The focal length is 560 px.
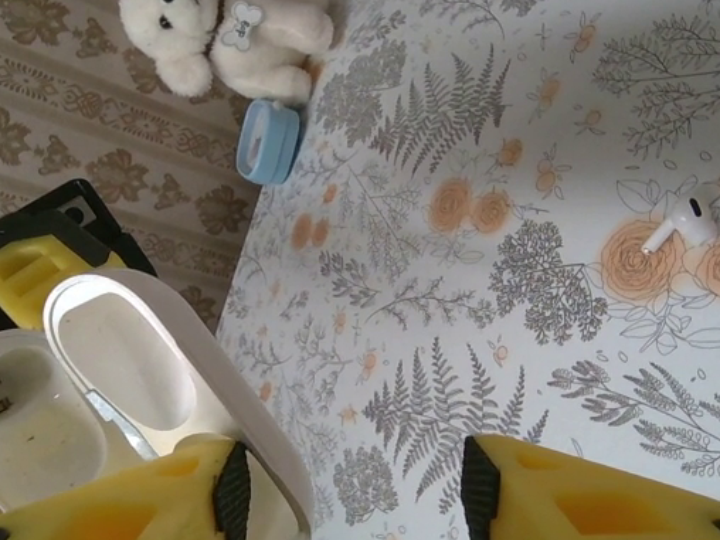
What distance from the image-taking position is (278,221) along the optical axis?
0.62 meters

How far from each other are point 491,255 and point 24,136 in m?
0.55

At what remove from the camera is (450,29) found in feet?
1.44

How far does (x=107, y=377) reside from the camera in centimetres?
9.9

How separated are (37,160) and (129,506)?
0.66m

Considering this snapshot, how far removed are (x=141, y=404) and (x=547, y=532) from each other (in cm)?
7.0

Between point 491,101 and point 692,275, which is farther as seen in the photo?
point 491,101

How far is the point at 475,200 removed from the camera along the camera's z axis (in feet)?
1.21

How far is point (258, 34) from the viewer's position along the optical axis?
59.5cm

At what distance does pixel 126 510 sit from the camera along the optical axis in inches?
2.79

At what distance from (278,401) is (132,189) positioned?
0.34m

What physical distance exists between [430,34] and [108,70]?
1.299ft

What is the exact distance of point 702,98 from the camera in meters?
0.26

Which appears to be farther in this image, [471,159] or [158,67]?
[158,67]

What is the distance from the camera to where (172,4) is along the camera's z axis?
1.822 ft

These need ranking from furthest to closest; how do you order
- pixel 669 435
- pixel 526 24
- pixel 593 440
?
pixel 526 24
pixel 593 440
pixel 669 435

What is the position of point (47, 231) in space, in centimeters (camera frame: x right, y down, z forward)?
(-8.3, -1.0, 14.3)

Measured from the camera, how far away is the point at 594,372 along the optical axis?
0.27 m

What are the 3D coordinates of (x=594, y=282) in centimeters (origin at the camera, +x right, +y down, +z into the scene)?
(11.9, 0.6, 28.1)

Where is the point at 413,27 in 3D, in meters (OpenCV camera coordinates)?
(0.047, -0.216, 0.485)

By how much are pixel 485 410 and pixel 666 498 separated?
0.26 meters

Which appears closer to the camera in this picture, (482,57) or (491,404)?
(491,404)

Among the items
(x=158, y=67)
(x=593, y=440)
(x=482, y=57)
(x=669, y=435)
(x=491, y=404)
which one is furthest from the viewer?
(x=158, y=67)
